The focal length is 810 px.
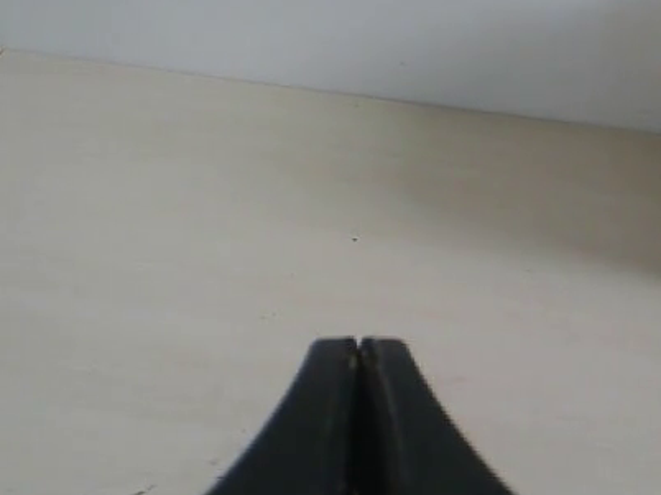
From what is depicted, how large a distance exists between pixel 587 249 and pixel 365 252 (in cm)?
14.3

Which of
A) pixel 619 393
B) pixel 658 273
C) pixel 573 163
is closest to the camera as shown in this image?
pixel 619 393

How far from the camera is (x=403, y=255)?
489 millimetres

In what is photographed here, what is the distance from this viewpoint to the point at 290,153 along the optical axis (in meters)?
0.587

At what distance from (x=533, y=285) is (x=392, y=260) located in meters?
0.084

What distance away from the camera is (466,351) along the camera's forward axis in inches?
16.58

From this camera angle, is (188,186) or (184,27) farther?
(184,27)

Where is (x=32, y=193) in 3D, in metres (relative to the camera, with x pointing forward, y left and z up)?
(0.517, 0.187, 0.035)

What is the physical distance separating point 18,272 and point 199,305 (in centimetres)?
10.2

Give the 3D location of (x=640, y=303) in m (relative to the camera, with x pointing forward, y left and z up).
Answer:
(0.466, -0.178, -0.032)

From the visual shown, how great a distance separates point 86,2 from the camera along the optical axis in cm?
66.7

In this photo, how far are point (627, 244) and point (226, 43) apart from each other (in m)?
0.359

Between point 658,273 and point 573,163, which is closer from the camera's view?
point 658,273

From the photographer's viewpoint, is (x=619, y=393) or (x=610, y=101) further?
(x=610, y=101)

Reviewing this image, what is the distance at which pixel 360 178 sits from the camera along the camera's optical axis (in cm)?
56.5

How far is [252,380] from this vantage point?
0.395 metres

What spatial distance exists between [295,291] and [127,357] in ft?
0.321

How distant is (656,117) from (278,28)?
0.318m

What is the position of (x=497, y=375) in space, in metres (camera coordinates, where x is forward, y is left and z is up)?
(0.408, -0.083, -0.064)

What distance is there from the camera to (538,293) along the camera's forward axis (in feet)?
1.532

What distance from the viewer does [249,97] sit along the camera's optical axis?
66.3 cm

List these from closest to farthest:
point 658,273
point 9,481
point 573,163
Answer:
1. point 9,481
2. point 658,273
3. point 573,163

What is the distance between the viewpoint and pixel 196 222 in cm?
50.3
